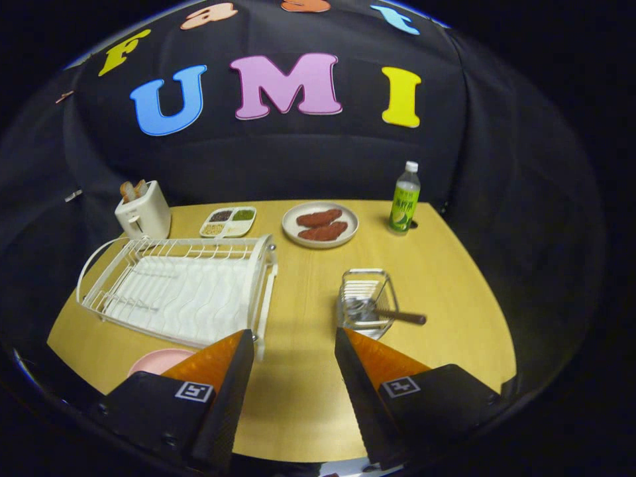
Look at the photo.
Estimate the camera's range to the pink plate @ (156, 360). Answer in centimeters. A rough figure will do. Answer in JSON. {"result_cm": 22}
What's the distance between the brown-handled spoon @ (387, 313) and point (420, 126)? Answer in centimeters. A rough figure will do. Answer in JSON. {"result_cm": 77}
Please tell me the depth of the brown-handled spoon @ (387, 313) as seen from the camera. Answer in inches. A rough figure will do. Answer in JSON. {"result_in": 10}
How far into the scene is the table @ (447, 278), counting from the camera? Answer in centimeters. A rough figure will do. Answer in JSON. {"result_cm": 43}
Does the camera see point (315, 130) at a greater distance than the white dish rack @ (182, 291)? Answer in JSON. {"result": true}
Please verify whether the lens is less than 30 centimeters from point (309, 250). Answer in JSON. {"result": false}
